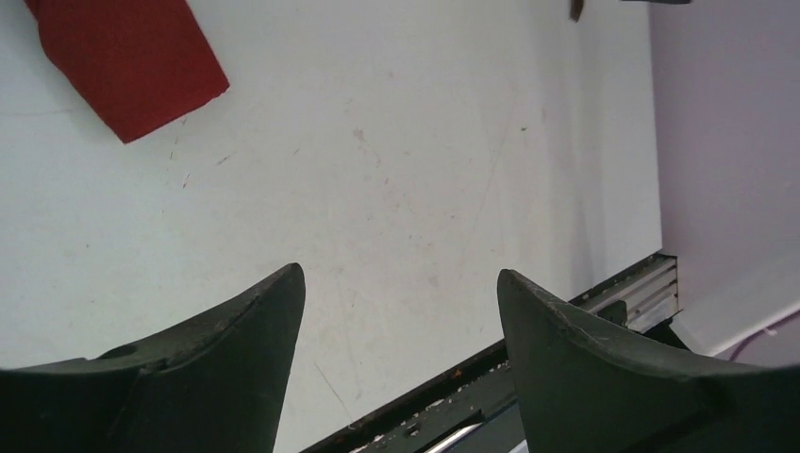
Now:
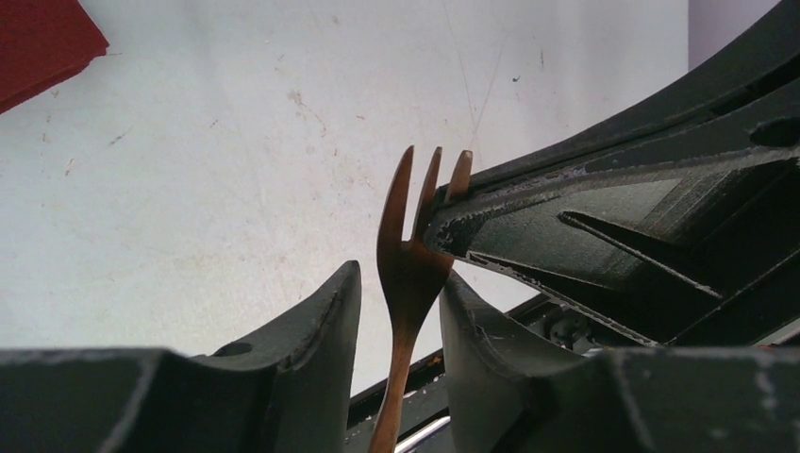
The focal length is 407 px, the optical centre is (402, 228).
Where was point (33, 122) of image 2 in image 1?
[165, 143]
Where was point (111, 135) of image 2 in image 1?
[220, 156]
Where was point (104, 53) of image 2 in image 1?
[224, 91]
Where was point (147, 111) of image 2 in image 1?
[248, 139]
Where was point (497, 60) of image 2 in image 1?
[510, 113]
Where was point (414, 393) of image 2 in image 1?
[441, 401]
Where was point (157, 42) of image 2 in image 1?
[260, 85]
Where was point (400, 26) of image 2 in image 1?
[438, 82]
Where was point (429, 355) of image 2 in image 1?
[451, 368]
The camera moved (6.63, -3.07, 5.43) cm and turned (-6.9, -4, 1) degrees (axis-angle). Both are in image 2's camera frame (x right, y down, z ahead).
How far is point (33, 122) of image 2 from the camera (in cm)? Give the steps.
In image 1: (165, 143)
Lens distortion: small
Without the rotation = (165, 143) rotated by (6.9, 4, -1) degrees = (193, 98)
Disparity in x = 193 - 33 = 160 px
Pixels from centre = 193 - 402 = -209 px
Depth = (focal length * move right - pixels from centre * move ahead) / disparity = (407 * 6.63 - (-209) * 5.43) / 160 = (2698.41 - (-1134.87)) / 160 = 3833.28 / 160 = 24.0 cm
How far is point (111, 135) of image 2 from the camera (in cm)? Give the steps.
In image 1: (220, 156)
Lens distortion: small
Without the rotation = (220, 156) rotated by (6.9, 4, -1) degrees = (247, 110)
Disparity in x = 247 - 111 = 136 px
Pixels from centre = 247 - 402 = -155 px
Depth = (focal length * move right - pixels from centre * move ahead) / disparity = (407 * 6.63 - (-155) * 5.43) / 136 = (2698.41 - (-841.65)) / 136 = 3540.06 / 136 = 26.0 cm
